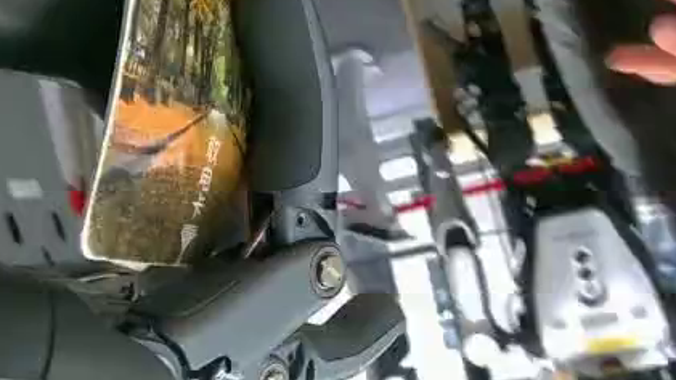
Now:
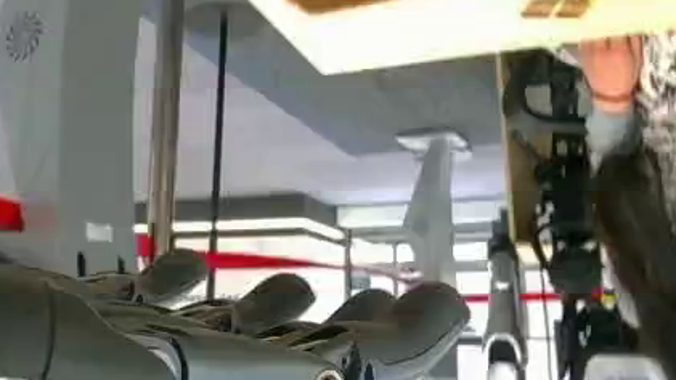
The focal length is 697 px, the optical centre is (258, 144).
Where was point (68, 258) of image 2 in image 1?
out of view
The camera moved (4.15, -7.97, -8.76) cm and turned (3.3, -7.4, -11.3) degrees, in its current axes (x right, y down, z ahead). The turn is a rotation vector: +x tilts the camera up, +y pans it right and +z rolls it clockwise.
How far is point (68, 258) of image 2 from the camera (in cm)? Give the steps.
In image 1: out of view, so can't triangulate
Depth ≈ 112.2 cm
